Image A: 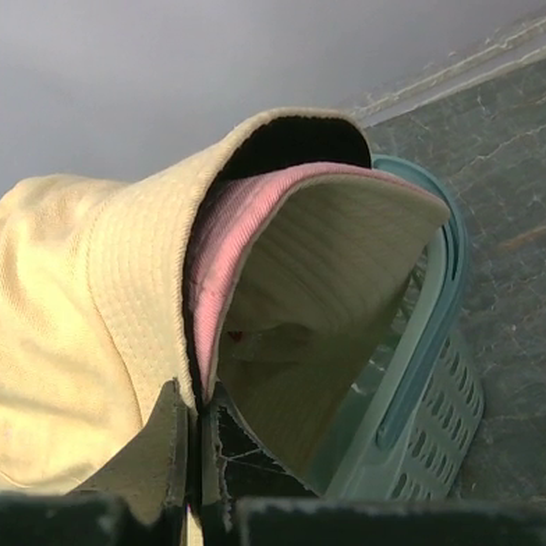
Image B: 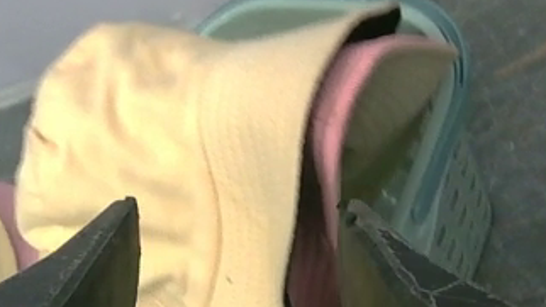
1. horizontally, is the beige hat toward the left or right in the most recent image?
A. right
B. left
B. left
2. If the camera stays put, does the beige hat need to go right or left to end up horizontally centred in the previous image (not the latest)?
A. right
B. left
A. right
